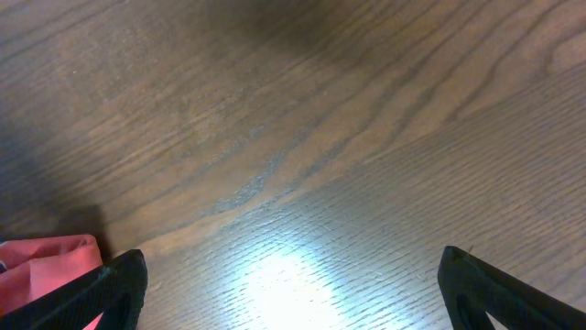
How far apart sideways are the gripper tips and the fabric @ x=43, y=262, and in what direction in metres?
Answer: From here, 0.182m left.
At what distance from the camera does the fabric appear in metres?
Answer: About 0.217m.
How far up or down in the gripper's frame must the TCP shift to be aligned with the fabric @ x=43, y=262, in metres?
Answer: Move the gripper 0.085m down.
